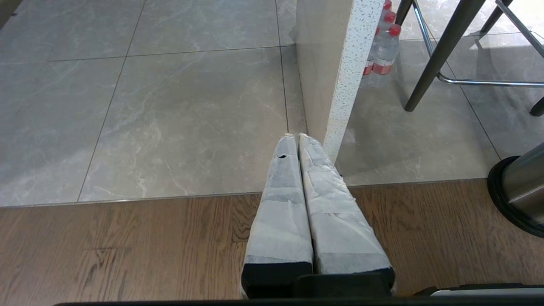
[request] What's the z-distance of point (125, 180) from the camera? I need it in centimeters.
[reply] 81.1 cm.
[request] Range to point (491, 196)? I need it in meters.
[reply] 0.748 m.
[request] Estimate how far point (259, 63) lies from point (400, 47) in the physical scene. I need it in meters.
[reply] 0.560 m.
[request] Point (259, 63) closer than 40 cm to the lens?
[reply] No.
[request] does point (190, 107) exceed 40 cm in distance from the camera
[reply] Yes.
